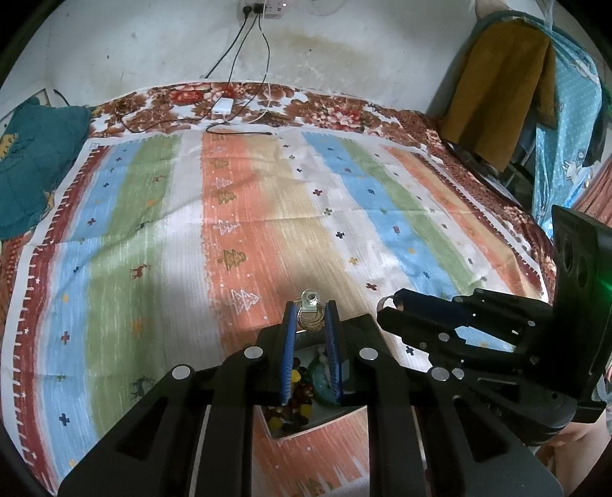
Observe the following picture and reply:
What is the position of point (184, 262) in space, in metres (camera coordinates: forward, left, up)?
(0.297, 0.176, -0.014)

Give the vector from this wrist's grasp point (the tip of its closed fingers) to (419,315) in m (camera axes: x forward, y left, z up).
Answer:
(0.004, -0.070, -0.005)

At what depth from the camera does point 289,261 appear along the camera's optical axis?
0.347 metres

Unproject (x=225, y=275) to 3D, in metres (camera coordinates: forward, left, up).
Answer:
(0.303, 0.114, -0.031)

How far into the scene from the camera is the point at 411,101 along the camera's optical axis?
3.503 ft

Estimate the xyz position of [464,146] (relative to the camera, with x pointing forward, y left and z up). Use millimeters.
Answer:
(1007, -860, 593)

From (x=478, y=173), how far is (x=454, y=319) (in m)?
1.194

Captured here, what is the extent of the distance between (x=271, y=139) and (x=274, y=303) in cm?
49.9

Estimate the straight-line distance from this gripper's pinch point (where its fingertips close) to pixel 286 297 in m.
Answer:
0.179

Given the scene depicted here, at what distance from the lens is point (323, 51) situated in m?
0.750

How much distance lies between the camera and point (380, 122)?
931 millimetres

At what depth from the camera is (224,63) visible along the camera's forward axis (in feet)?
2.199

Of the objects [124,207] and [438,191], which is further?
[438,191]

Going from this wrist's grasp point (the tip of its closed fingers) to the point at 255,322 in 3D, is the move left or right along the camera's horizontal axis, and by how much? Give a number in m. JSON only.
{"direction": "left", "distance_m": 0.065}

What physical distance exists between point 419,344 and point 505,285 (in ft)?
1.815

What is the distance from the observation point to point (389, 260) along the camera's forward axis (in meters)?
0.399

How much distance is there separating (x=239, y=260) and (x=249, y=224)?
7.7 cm

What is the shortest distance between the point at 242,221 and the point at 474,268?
0.517 metres

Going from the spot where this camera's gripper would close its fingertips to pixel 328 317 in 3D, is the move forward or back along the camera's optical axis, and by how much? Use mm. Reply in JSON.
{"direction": "back", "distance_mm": 27}

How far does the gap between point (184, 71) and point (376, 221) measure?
0.932 m

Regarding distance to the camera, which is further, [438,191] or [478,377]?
[438,191]

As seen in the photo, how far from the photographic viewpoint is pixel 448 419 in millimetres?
45

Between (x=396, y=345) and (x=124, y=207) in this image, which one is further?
(x=124, y=207)

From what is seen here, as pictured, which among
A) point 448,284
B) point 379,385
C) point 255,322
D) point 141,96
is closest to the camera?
point 379,385

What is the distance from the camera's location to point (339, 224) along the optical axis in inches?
16.81

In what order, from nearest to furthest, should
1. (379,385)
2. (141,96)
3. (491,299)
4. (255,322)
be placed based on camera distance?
(379,385), (491,299), (255,322), (141,96)

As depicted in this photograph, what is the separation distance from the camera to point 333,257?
0.375 meters
